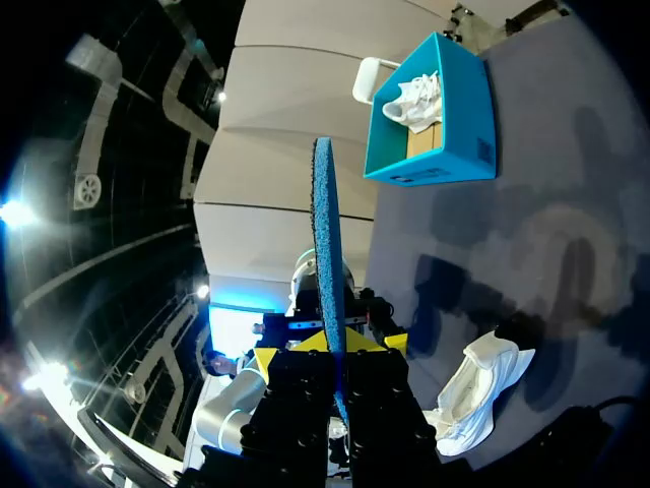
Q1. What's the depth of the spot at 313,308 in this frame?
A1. Approximately 227 mm.

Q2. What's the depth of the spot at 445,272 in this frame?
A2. Approximately 442 mm.

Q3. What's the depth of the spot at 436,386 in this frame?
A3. Approximately 389 mm.

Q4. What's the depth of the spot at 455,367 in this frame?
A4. Approximately 352 mm.

